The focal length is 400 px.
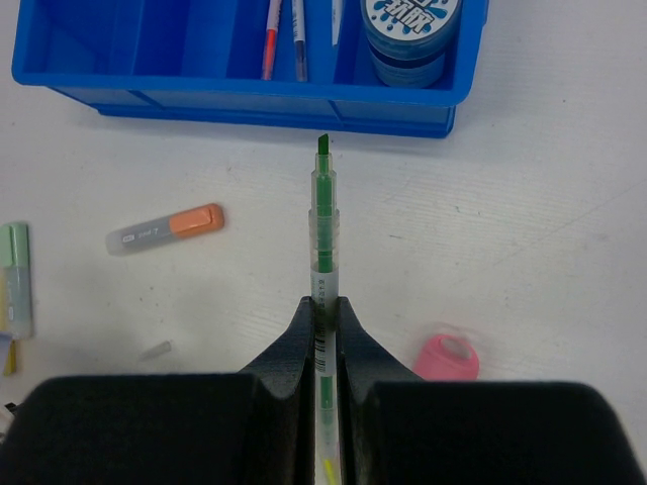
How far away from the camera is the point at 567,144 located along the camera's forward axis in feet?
0.972

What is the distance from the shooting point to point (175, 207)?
0.368 metres

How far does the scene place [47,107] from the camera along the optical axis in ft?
1.331

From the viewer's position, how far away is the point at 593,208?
29.1 cm

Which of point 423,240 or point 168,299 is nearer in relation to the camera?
point 423,240

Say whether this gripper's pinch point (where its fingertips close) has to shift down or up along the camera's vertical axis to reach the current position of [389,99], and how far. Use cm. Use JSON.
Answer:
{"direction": "up", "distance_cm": 11.0}

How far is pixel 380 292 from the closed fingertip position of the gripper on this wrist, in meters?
0.180

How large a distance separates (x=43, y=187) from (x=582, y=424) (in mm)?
493

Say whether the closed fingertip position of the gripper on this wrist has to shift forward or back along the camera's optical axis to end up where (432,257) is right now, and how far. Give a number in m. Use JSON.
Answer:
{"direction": "forward", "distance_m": 0.166}

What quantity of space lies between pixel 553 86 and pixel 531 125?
0.034 metres

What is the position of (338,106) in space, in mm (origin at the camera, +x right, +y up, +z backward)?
(5, 103, -287)

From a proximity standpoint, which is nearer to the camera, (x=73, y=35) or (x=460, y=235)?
(x=460, y=235)

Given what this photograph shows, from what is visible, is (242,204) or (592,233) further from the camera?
(242,204)

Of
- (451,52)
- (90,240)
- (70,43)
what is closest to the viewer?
(451,52)

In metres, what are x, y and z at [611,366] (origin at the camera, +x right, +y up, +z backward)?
(0.202, -0.085, -0.284)

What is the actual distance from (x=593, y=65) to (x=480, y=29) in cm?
12.4

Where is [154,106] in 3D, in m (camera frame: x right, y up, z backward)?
(-0.154, 0.124, -0.343)

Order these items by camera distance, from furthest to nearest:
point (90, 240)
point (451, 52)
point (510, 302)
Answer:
1. point (90, 240)
2. point (510, 302)
3. point (451, 52)

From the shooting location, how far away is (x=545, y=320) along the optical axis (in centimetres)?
29.5

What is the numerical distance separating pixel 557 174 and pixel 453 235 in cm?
8.9

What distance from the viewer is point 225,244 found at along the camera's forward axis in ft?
1.166

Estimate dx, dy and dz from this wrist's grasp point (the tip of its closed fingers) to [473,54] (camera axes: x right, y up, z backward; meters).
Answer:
(0.086, 0.133, -0.084)

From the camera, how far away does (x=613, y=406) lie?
11.15 inches

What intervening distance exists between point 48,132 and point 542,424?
50.2 centimetres

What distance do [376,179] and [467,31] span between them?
0.125 metres

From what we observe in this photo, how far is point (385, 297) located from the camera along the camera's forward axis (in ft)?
1.057

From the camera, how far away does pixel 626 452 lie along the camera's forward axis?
3.0 centimetres
